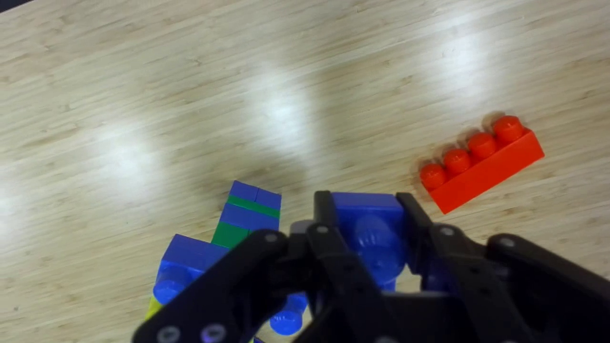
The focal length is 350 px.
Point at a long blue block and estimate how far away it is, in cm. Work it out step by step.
Pixel: (240, 217)
Endpoints: (222, 211), (278, 229)
Span in pixels = √((278 − 222)² + (229 − 211)²) = 59 px
Physical span ≈ 6.2 cm
Depth = focal length × physical span / span in pixels = 350 × 6.2 / 59 = 36.8 cm
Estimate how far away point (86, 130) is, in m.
0.404
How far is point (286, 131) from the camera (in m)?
0.411
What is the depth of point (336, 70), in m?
0.383
